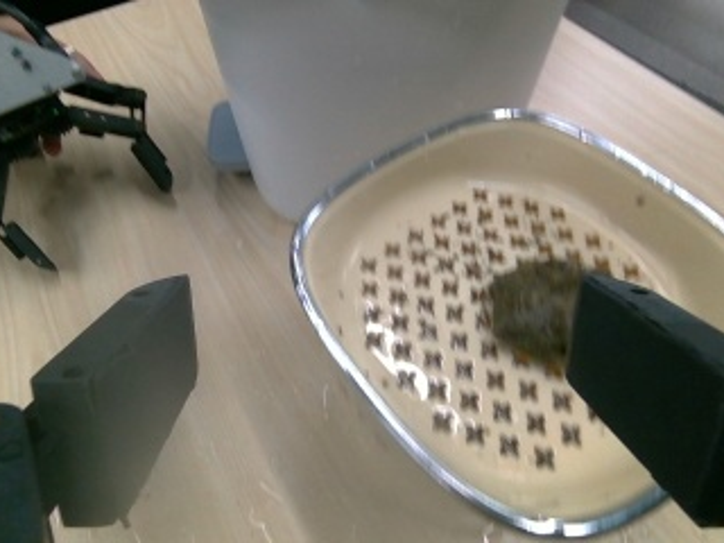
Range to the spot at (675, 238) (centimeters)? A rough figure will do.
19

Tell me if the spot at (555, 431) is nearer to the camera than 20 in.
Yes.

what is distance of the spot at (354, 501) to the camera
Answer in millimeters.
244

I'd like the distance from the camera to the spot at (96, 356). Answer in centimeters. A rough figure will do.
7

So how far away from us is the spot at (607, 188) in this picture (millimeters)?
210

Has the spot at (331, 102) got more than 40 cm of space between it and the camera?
No.

